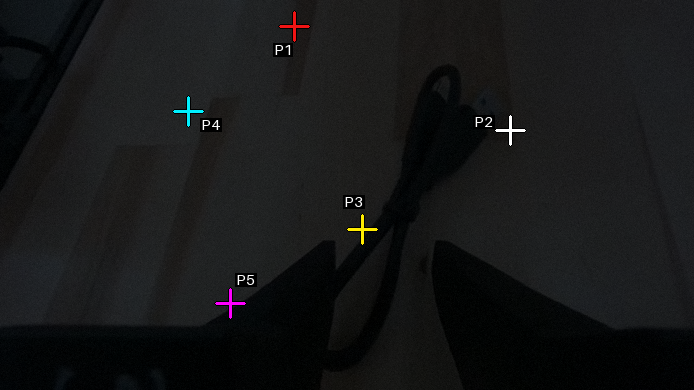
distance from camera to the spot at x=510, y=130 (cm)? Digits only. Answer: 13.3
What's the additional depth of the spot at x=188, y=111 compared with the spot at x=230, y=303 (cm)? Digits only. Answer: 4.2
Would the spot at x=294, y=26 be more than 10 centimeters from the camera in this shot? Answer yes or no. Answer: Yes
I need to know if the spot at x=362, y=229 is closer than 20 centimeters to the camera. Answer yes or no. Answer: Yes
